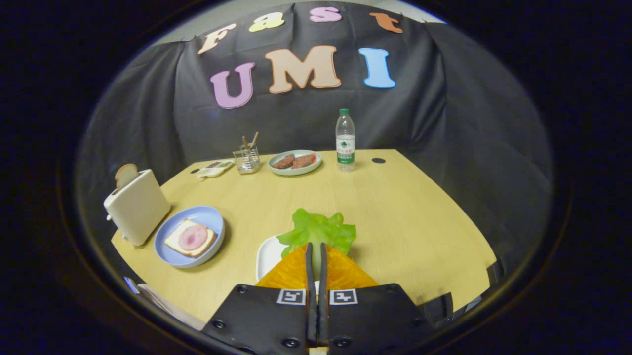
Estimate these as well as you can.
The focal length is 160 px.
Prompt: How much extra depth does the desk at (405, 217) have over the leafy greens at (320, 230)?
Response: About 15.5 centimeters

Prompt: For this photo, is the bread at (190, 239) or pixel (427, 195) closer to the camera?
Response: The bread at (190, 239)

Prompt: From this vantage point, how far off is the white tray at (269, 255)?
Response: About 25.1 centimeters

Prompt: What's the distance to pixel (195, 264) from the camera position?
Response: About 19.4 centimeters

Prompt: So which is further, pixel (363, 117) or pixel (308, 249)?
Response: Pixel (363, 117)

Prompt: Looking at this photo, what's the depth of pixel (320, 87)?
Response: About 69.1 centimeters

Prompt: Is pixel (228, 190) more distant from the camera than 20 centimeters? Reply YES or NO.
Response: YES

